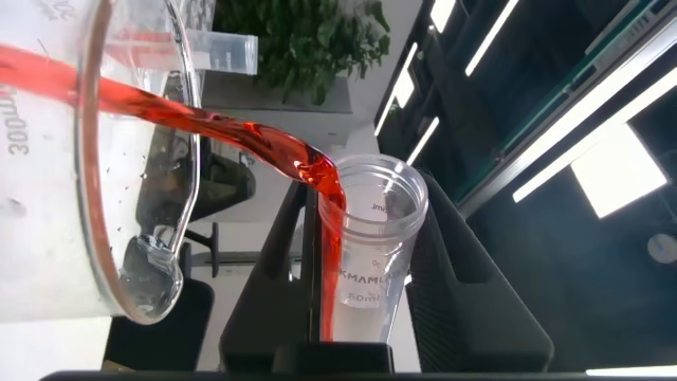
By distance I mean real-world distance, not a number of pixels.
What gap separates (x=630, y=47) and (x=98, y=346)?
295.6cm

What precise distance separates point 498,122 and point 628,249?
5.565 ft

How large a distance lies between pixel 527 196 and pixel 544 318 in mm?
1224

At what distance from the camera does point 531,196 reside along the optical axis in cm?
351.7

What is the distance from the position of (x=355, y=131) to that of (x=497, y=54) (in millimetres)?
1823

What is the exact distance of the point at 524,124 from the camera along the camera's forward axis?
10.161 ft

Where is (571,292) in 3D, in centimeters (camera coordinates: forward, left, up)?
(311.4, -216.2, -90.1)

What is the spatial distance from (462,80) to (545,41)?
1164 mm

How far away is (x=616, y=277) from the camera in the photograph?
2740mm

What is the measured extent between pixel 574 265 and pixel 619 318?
0.510m

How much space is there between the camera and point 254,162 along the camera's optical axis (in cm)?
362.4

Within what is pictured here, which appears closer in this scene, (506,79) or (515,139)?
(515,139)

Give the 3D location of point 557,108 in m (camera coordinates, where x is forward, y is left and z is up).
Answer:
(2.789, -1.822, 0.702)

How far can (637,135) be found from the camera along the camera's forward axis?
7.812 ft

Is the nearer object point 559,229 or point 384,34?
point 384,34

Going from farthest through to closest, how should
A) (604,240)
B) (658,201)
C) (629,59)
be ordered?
(604,240), (658,201), (629,59)

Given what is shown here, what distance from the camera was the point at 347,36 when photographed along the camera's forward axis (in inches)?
110.93

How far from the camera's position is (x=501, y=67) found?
363.9 cm

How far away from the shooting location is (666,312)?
2.425 metres

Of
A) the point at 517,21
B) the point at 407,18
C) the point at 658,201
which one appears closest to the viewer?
the point at 658,201

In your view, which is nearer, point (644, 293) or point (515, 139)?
point (644, 293)

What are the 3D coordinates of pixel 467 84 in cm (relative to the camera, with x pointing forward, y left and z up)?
(416.5, -159.9, 134.0)

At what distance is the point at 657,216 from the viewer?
2.443 m
